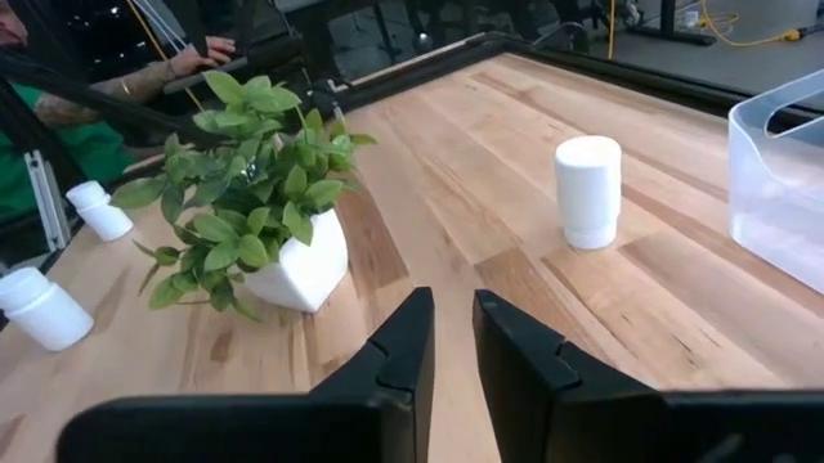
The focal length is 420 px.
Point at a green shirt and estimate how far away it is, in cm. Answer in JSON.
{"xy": [93, 142], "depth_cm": 130.7}
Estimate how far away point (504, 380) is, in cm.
7.9
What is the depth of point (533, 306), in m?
0.261
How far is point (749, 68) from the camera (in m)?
2.127
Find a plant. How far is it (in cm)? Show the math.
Location: (259, 181)
Endpoints: (150, 305), (298, 97)
Size in pixels = √((298 - 150)² + (305 - 97)²) = 255 px
Physical size ≈ 14.8 cm
Distance from the camera = focal length × physical size / size in pixels = 420 × 14.8 / 255 = 24.4 cm
